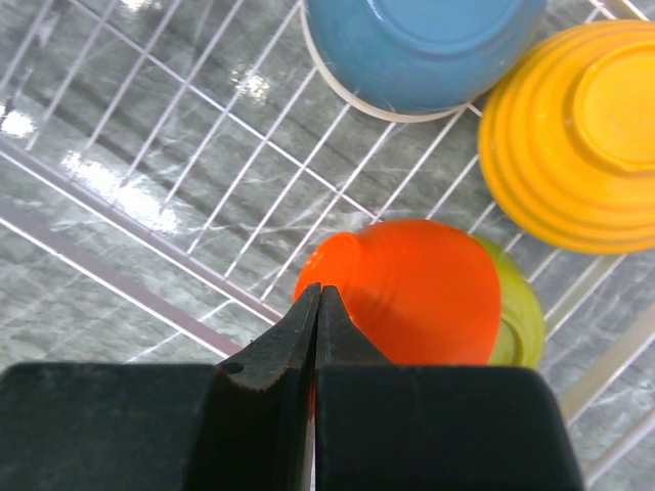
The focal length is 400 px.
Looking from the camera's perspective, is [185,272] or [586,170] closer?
[586,170]

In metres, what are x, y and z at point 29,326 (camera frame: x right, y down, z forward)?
(-0.229, 0.063, 0.298)

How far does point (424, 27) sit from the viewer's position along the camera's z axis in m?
0.17

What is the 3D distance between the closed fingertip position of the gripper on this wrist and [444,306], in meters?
0.05

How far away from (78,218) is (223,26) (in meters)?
0.17

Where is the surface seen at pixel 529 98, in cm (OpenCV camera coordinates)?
(9.7, -7.2, 19.9)

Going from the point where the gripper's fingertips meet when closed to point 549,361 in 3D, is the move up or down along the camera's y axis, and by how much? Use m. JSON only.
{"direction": "down", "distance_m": 0.078}

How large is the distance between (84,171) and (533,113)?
281 mm

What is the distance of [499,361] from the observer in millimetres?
214

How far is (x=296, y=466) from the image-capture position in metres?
0.07

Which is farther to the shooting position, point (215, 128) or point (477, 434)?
point (215, 128)

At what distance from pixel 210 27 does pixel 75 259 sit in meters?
0.17

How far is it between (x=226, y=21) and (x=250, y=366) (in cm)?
24.9

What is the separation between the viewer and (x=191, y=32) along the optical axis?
0.26 metres

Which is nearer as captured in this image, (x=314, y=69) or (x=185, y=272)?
(x=314, y=69)

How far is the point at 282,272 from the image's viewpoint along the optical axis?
0.973 ft

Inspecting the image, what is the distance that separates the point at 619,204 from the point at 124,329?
32.5 centimetres

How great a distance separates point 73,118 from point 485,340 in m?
0.28

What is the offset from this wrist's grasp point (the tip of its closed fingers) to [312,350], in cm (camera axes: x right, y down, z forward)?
(0.0, 0.7, -5.2)

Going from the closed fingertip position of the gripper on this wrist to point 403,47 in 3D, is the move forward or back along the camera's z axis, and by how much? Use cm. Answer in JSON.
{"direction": "forward", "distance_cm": 2.0}

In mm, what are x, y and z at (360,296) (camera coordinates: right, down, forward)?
(10, 22, 167)

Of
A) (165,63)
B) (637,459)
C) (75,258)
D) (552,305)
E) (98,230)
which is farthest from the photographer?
(637,459)

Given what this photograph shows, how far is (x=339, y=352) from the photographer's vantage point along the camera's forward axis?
3.38 inches

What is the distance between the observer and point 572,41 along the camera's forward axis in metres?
0.20

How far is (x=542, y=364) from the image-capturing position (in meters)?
0.33

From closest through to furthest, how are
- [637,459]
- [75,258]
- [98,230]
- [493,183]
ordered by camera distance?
[75,258] → [493,183] → [98,230] → [637,459]

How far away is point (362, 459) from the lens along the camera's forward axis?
3.0 centimetres
